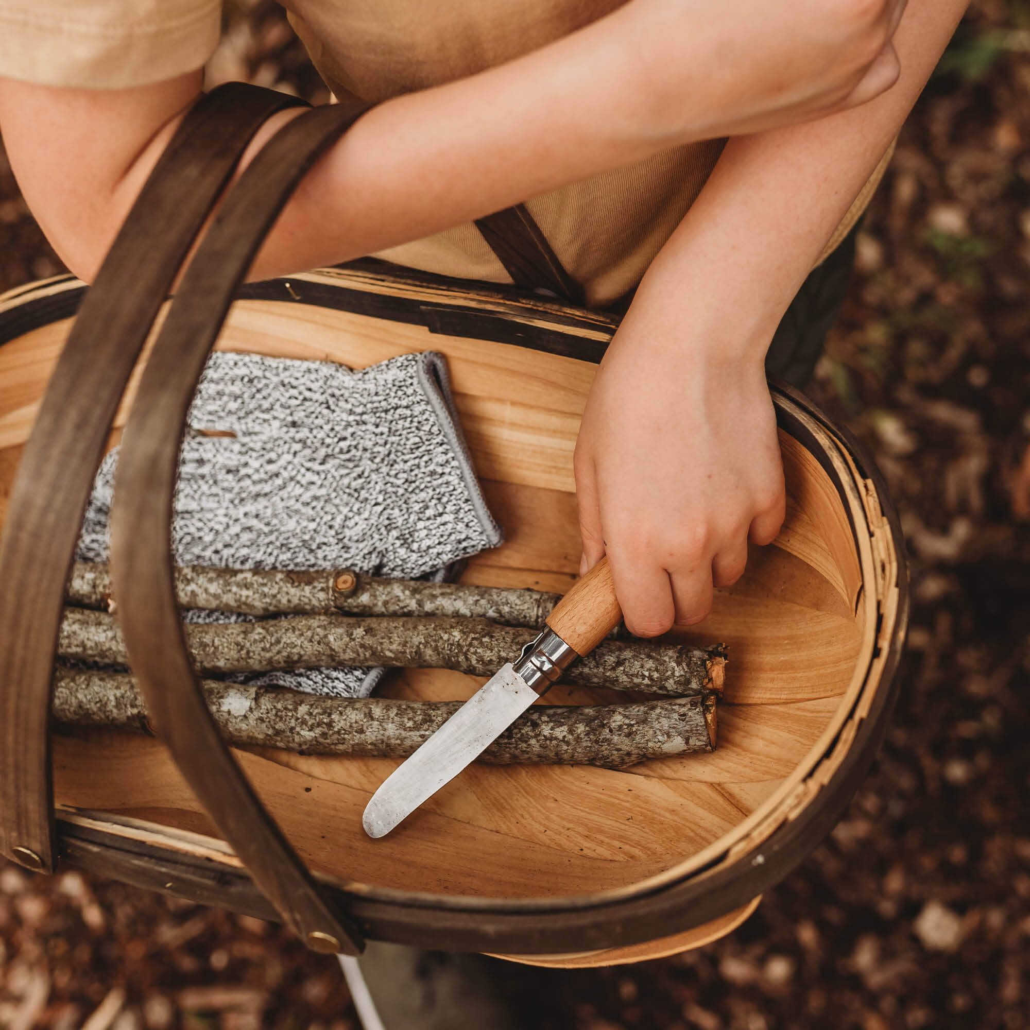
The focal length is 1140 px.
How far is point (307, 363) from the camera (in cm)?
49.3
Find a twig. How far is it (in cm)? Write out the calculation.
Position in the image: (404, 721)
Opposite edges: (53, 705), (713, 741)
Size in pixels = √((713 − 53)² + (741 − 705)²) = 661 px
Actual size ≈ 25.3 cm
Distance = focal length × actual size ÷ size in pixels = 1140 × 25.3 ÷ 661 = 43.6 cm
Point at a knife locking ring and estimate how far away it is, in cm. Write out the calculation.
Position in the image: (544, 660)
Opposite edges: (527, 684), (560, 637)
Size in pixels = √((560 − 527)² + (684 − 637)²) = 57 px
Actual size ≈ 2.1 cm
Distance = focal length × actual size ÷ size in pixels = 1140 × 2.1 ÷ 57 = 42.0 cm
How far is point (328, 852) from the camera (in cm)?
42.4
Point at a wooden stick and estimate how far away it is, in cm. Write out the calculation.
Position in the image: (402, 649)
Opposite edges: (63, 633), (722, 664)
Size in pixels = √((722 − 63)² + (664 − 633)²) = 660 px
Actual size ≈ 25.8 cm
Distance = focal length × actual size ÷ size in pixels = 1140 × 25.8 ÷ 660 = 44.6 cm
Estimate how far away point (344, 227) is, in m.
0.353
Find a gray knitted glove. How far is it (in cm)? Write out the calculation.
Position in the image: (319, 478)
Opposite edges: (93, 490), (474, 471)
Size in pixels = √((474 − 93)² + (490 − 471)²) = 381 px
Actual size ≈ 16.2 cm
Distance = focal length × actual size ÷ size in pixels = 1140 × 16.2 ÷ 381 = 48.5 cm
